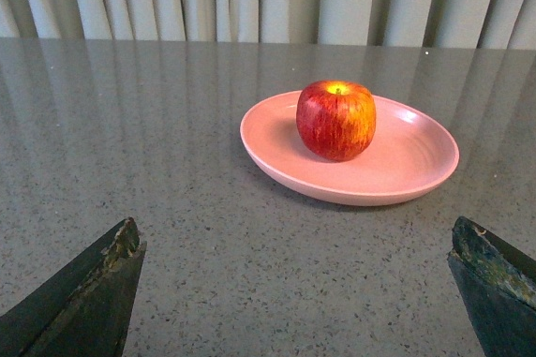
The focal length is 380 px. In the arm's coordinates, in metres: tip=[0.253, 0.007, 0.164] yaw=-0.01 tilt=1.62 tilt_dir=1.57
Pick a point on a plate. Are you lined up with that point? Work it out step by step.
Plate: at (409, 159)
Spot straight below the gripper: below the image
Error right in the image ≈ 0.137 m
Error up in the image ≈ 0.217 m
Image right, in the arm's axes = (cos(yaw), sin(yaw)) = (cos(-0.01), sin(-0.01)) = (1.000, -0.010)
Image up, in the arm's axes = (-sin(yaw), cos(yaw)) = (0.010, 1.000)
Move = error right × image right + error up × image up = 0.137 × (1.000, -0.010) + 0.217 × (0.010, 1.000) = (0.139, 0.216) m
Goal = tip + move = (0.253, 0.007) + (0.139, 0.216) = (0.392, 0.223) m
Distance to move = √(0.139² + 0.216²) = 0.257 m
Lined up (within 0.02 m)? 0.257 ≥ 0.02, so no
